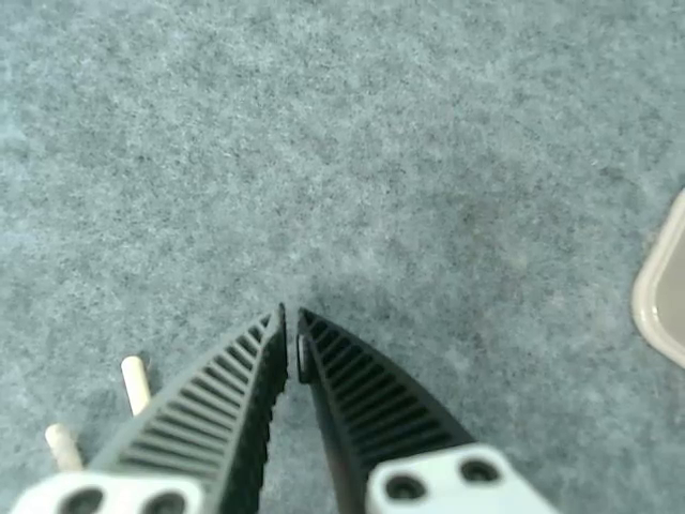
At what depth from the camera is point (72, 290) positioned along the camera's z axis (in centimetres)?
16.8

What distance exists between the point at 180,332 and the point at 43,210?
0.207 ft

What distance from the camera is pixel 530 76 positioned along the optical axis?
187mm

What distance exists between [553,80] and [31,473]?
235mm

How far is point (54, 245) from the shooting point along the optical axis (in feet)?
0.551

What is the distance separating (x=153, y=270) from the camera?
17.1cm

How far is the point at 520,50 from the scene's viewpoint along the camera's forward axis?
18.6cm

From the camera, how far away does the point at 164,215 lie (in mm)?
172

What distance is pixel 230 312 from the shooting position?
17.2 centimetres

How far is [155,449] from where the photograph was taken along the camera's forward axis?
0.084 meters

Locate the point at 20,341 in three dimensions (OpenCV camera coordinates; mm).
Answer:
(-106, 29, 165)

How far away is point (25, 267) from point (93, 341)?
0.034 meters

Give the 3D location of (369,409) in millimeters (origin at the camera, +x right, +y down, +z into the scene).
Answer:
(7, 30, 94)

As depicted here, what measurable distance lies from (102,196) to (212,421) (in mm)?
111

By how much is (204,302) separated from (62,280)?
0.049m

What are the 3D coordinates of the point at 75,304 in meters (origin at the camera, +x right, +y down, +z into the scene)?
(-0.089, 0.017, 0.168)

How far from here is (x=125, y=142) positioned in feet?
0.563
